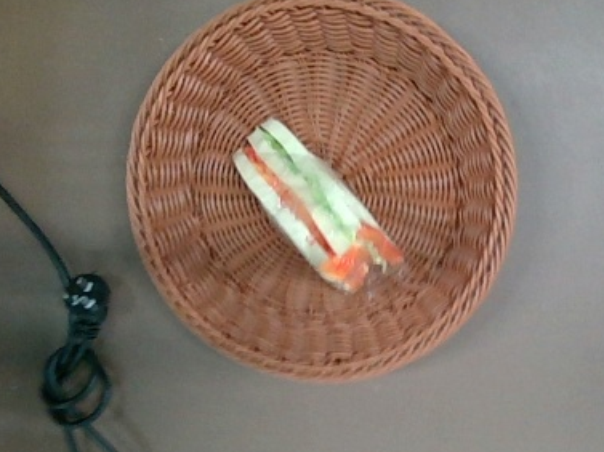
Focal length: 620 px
<question>Could you tell me how far apart the surface at column 441, row 353 and the surface at column 292, row 439 really are in inches?</question>
<answer>6.2 inches</answer>
<question>What's the camera's distance to the surface at column 497, row 371 in inches?</question>
<answer>20.4 inches</answer>
<question>What's the z-distance of the surface at column 441, row 353 from the camera in inches?</question>
<answer>20.6 inches</answer>
<question>Find the depth of the surface at column 292, row 439. (Unit: inches)</question>
<answer>21.9 inches</answer>
<question>Roughly how far is the surface at column 588, row 433 from the surface at column 60, row 231 in the actual scene in inches?</question>
<answer>19.5 inches</answer>
<question>Along the viewing direction, how far away is the surface at column 489, row 404 in inches?</question>
<answer>20.6 inches</answer>
<question>How far from the camera would you say the surface at column 588, row 433 is in inches?</question>
<answer>20.2 inches</answer>
